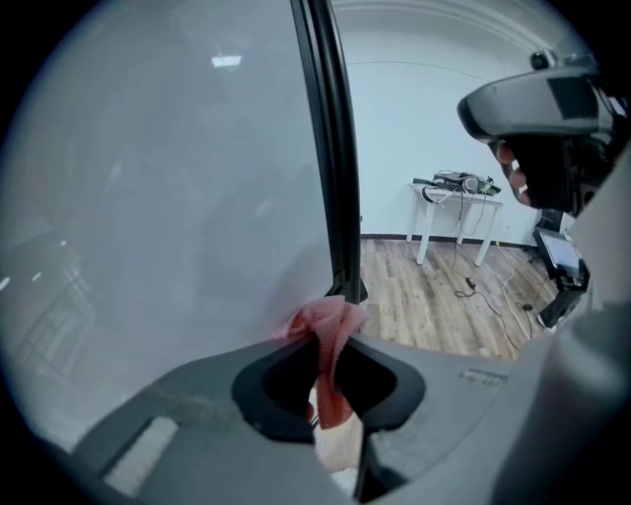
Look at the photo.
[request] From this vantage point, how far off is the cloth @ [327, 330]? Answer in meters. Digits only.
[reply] 0.091
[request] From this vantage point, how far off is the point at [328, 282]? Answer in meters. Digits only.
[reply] 0.151
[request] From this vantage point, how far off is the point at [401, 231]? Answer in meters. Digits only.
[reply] 1.787
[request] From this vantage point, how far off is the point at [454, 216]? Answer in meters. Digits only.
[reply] 1.514
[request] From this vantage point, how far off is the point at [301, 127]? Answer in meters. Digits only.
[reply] 0.080
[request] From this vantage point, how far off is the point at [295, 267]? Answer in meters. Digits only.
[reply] 0.107
